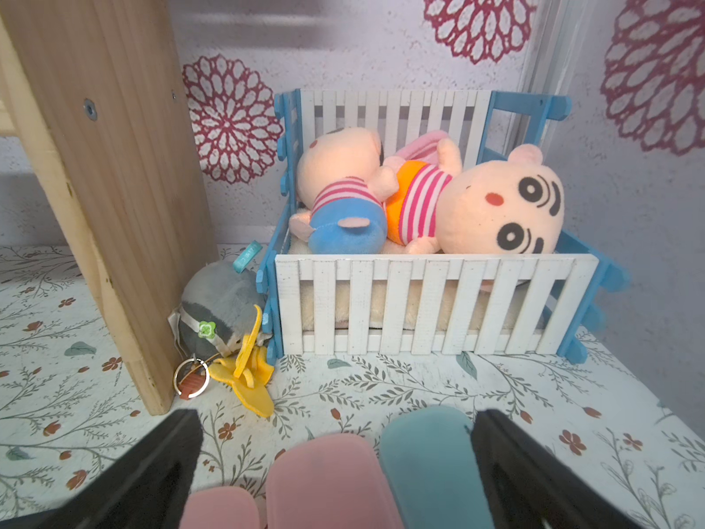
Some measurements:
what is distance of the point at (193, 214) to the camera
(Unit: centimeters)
Roughly 30.4 centimeters
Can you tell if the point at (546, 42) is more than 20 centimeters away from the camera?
Yes
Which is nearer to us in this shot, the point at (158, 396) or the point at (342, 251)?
The point at (158, 396)
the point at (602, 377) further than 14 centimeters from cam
Yes
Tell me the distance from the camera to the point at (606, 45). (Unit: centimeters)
Roughly 35.3 centimeters
